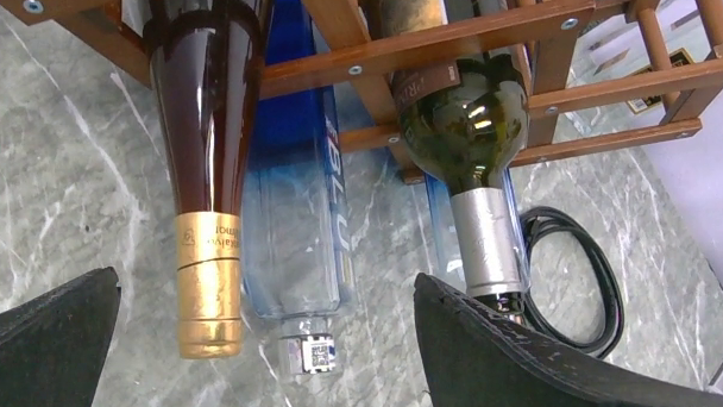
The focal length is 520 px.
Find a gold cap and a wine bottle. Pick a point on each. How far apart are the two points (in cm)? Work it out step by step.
Gold cap: at (211, 326), depth ≈ 21.7 cm
Wine bottle: at (207, 12), depth ≈ 23.5 cm
Difference across the image ≈ 14.0 cm
Depth difference = 23.5 − 21.7 = 1.8 cm
Straight-line distance = √(difference across the image² + depth difference²) = √(14.0² + 1.8²) = 14.1 cm
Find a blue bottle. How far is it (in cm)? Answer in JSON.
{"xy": [295, 246], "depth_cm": 29.7}
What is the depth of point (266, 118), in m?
0.323
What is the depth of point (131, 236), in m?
0.352
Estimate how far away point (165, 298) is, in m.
0.352
